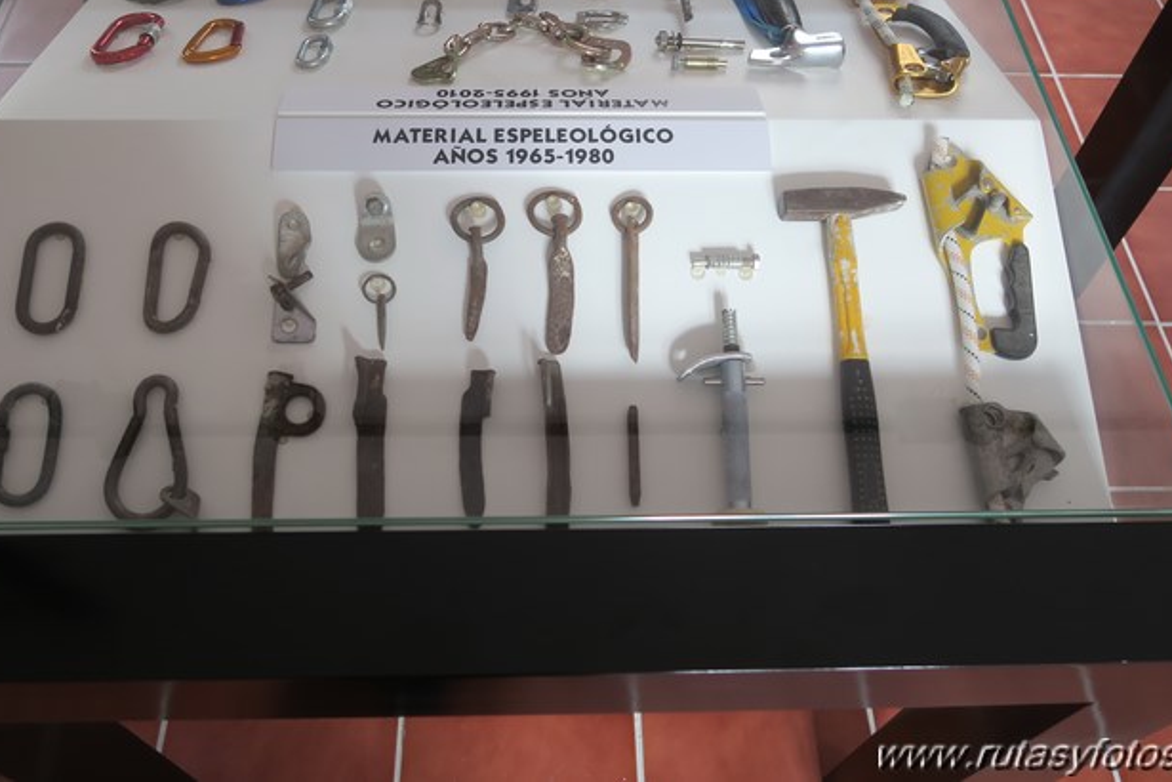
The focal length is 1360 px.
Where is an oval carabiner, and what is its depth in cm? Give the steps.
Pixel: (178, 458)
Endpoints: (151, 519), (155, 376)
Size in the image = sqrt((155 - 151)^2 + (519 - 376)^2) = 143 px
True size: about 10.7 cm
Depth = focal length * true size / size in the image = 1360 * 10.7 / 143 = 101.8 cm
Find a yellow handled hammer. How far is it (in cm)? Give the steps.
Pixel: (848, 325)
Endpoints: (833, 187), (871, 508)
Size in the image = sqrt((871 - 833)^2 + (508 - 187)^2) = 323 px
True size: about 26.8 cm
Depth = focal length * true size / size in the image = 1360 * 26.8 / 323 = 112.8 cm
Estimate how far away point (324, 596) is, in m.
0.928
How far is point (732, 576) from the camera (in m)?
0.935
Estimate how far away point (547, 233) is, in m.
1.197
